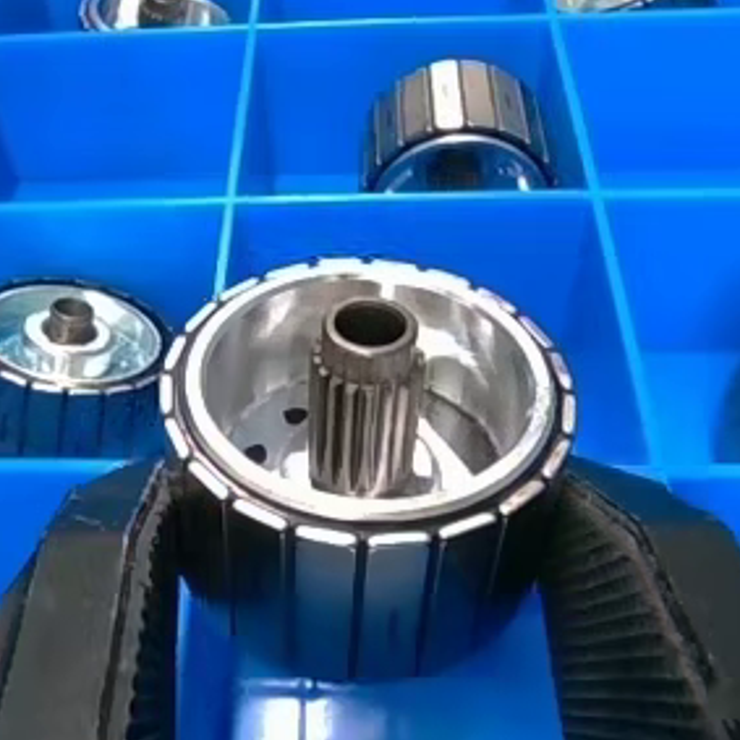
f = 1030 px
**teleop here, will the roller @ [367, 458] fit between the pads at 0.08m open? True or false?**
True

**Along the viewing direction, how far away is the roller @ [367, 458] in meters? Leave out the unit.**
0.089

